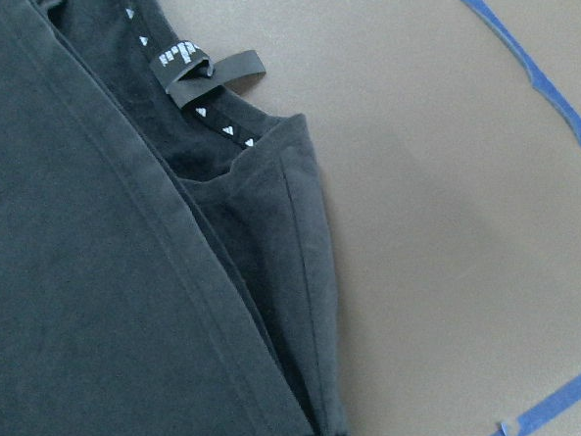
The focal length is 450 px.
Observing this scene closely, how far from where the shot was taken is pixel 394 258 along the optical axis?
25.0cm

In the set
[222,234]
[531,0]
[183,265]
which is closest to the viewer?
[183,265]

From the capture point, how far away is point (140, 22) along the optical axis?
10.38 inches

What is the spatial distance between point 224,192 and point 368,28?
5.13 inches

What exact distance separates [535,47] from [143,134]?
0.223 m

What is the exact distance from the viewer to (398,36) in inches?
10.36

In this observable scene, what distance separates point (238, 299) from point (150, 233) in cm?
5.6

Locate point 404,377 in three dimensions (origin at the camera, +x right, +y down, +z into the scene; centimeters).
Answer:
(6.1, 8.6, 24.3)

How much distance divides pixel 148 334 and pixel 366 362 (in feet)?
0.380

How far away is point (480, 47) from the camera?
25.8cm

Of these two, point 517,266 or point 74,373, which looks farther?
point 517,266

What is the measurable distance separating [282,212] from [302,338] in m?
0.059

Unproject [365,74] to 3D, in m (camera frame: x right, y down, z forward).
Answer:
(0.044, -0.083, 0.262)

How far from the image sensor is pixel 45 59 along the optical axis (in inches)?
9.49

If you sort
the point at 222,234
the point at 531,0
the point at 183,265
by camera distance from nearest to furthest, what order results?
1. the point at 183,265
2. the point at 222,234
3. the point at 531,0

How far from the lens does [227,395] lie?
19.4 centimetres

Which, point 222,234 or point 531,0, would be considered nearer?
point 222,234

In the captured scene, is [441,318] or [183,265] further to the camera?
[441,318]

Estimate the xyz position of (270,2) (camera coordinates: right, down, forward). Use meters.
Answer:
(-0.012, -0.130, 0.273)

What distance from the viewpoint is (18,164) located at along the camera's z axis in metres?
0.236

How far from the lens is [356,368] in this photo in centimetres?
24.6

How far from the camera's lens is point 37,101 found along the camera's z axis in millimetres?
238

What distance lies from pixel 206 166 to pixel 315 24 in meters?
0.108
